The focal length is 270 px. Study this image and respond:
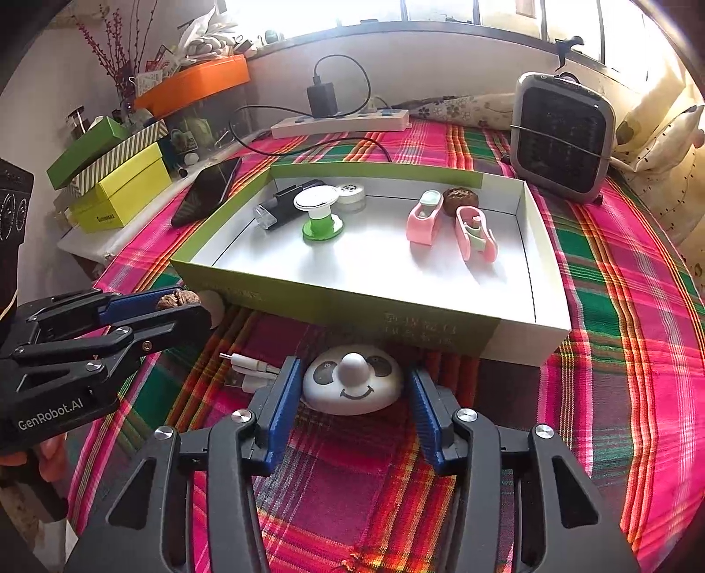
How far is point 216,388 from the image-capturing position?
5.37 inches

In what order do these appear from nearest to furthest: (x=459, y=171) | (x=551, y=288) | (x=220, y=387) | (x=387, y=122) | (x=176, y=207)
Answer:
(x=551, y=288) → (x=220, y=387) → (x=459, y=171) → (x=176, y=207) → (x=387, y=122)

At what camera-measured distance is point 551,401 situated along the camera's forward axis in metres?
0.103

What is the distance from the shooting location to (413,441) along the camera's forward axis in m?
0.108

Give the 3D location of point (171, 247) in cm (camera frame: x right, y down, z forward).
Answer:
(-19.7, -5.3, 24.8)

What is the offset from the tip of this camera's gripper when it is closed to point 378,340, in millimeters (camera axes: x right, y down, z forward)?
(14, -12, 14)

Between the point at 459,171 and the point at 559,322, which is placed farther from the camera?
the point at 459,171

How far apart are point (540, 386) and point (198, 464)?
0.154 m

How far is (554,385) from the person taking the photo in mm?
108

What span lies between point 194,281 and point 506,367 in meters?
0.203

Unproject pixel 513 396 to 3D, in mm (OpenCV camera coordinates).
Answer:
(81, 51, 111)

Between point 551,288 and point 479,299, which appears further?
point 479,299

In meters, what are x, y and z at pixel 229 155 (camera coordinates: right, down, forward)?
(-0.258, -0.298, 0.482)

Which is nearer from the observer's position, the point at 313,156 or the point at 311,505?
the point at 311,505

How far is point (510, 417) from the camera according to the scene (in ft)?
0.343

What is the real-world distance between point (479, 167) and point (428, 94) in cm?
28.2

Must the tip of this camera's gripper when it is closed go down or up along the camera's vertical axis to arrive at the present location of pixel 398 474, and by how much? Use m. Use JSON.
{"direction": "down", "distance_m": 0.041}

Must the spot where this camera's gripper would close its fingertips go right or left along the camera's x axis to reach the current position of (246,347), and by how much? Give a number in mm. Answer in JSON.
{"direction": "left", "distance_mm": 63}

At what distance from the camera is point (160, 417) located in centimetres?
12.5

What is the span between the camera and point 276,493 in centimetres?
9.7

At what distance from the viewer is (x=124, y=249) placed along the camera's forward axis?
0.907ft

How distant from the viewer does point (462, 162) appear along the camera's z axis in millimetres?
280

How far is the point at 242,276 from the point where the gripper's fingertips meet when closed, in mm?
77

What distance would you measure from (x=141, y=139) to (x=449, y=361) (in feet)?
1.894

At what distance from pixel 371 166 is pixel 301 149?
22.2 centimetres

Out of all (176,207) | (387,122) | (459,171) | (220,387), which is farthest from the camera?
(387,122)

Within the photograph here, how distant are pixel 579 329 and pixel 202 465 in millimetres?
202
